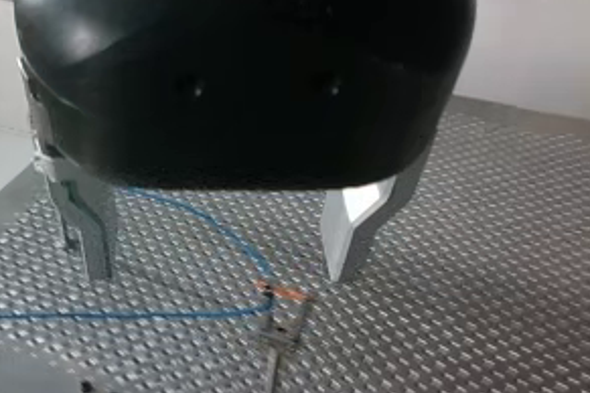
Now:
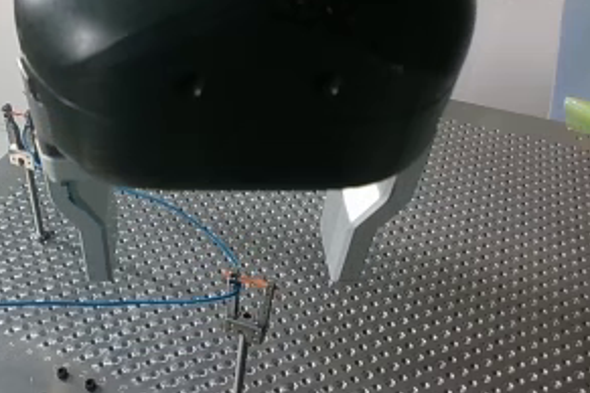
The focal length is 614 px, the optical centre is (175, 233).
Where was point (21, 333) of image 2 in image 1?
[44, 344]
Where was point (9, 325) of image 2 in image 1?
[32, 336]
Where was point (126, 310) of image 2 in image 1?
[153, 322]
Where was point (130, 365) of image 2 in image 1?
[155, 378]
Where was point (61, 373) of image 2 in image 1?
[85, 387]
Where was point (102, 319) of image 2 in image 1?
[127, 330]
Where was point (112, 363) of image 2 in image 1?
[136, 376]
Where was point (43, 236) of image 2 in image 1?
[68, 244]
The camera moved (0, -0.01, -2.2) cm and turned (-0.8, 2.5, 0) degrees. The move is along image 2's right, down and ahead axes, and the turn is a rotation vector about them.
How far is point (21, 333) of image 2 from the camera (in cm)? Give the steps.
Same point in image 1: (44, 344)
Lens distortion: small
Corrected for the turn = (44, 344) rotated by (0.8, -2.5, 0) degrees = (16, 336)
Parallax in x = 16 - 21 = -5 px, too small to triangulate
Estimated depth ≈ 60.9 cm
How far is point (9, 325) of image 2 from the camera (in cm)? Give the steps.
Same point in image 1: (32, 336)
Lens distortion: small
Corrected for the turn = (32, 336) rotated by (0.8, -2.5, 0) degrees = (4, 328)
Parallax in x = 4 - 9 = -5 px, too small to triangulate
Estimated depth ≈ 61.6 cm
